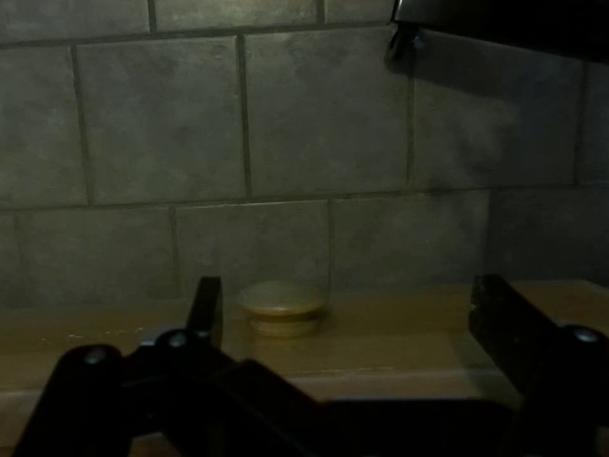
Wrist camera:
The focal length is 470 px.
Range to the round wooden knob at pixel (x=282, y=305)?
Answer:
Estimated at 208 mm.
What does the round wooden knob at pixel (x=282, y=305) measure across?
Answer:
About 38 mm, judging by the image.
